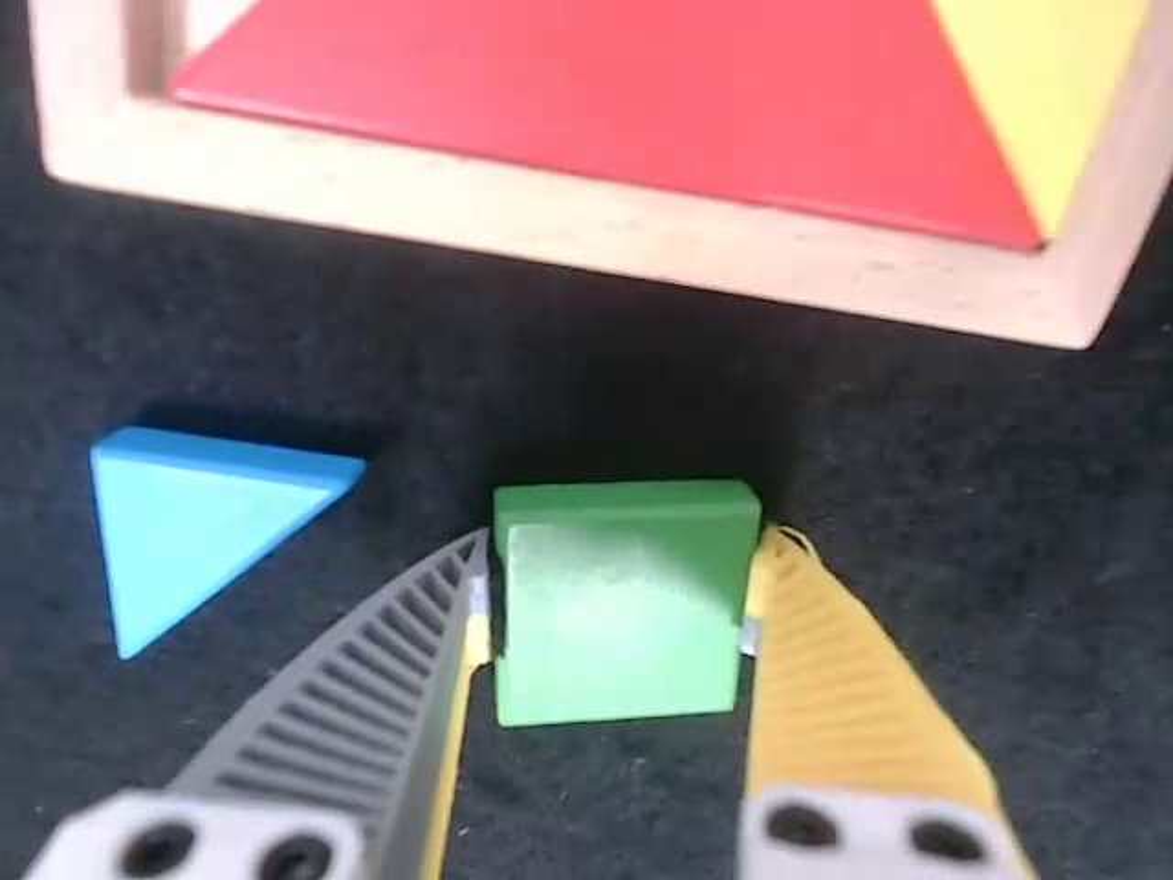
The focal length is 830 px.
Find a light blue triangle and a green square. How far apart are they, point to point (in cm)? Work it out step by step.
Light blue triangle: pixel (193, 521), depth ≈ 10.9 cm
Green square: pixel (624, 604), depth ≈ 11.5 cm
Offset in the image plane ≈ 5.8 cm
Depth offset = 11.5 − 10.9 = 0.6 cm
Total distance = √(offset in the image plane² + depth offset²) = √(5.8² + 0.6²) = 5.8 cm
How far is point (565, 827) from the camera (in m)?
0.138
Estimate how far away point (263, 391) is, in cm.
10.9
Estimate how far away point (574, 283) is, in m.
0.101
